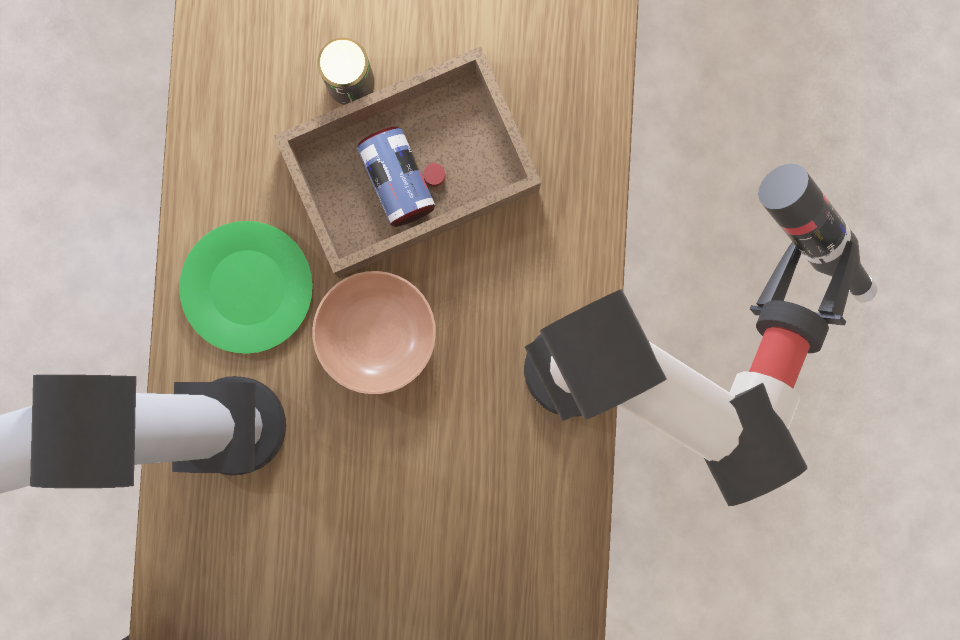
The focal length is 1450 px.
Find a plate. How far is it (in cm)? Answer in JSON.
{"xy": [245, 287], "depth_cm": 198.4}
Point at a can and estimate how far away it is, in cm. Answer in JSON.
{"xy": [395, 176], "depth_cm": 192.8}
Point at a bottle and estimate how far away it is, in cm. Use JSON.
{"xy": [812, 224], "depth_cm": 160.9}
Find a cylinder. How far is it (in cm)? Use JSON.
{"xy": [434, 174], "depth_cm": 197.3}
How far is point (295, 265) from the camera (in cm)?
197.8
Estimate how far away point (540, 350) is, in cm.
180.1
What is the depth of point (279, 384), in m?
1.980
